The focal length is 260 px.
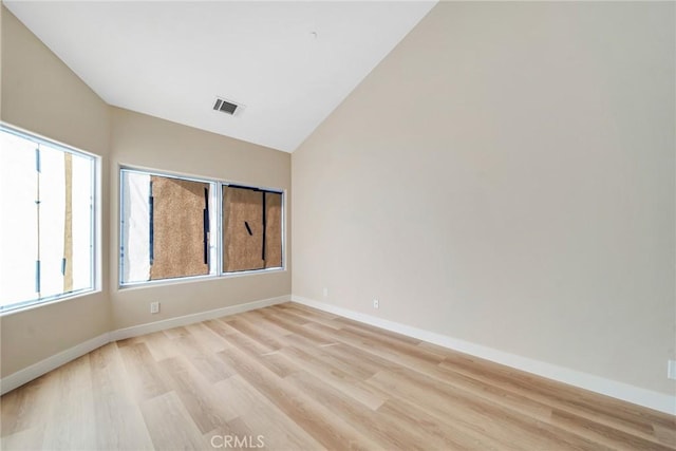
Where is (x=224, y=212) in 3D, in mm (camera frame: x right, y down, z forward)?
(-1726, -193, 3893)

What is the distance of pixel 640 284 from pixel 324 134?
12.4 feet

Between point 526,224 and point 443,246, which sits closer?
point 526,224

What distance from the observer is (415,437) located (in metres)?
1.54

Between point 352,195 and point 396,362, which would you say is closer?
point 396,362

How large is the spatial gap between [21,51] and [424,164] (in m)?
3.65

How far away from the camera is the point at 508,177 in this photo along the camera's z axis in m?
2.41

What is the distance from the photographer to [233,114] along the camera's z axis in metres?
3.48

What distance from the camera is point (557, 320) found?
2.17 m

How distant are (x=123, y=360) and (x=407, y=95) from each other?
4123 millimetres

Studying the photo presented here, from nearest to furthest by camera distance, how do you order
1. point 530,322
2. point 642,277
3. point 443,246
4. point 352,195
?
point 642,277 → point 530,322 → point 443,246 → point 352,195

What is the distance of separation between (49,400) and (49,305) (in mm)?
822

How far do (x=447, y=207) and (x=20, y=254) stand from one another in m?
3.91

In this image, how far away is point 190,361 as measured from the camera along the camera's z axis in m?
2.44

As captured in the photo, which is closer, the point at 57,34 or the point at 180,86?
the point at 57,34

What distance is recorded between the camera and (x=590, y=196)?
2039 millimetres

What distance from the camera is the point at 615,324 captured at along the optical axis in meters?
1.95

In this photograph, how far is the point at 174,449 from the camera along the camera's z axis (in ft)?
4.77

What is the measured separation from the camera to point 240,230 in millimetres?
4082

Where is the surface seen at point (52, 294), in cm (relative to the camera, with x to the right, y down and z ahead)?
(-265, 64, 237)

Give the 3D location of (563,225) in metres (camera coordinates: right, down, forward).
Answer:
(1.90, 0.00, 2.15)

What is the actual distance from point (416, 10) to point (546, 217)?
2584 mm

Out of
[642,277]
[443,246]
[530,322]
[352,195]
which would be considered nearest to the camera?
[642,277]
